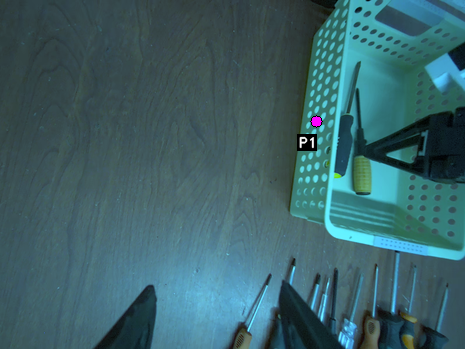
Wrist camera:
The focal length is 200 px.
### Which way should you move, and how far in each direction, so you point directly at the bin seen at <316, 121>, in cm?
Right: 13.0 cm, up: 3.1 cm.

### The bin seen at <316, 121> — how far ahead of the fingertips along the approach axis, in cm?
Around 20.5 cm.

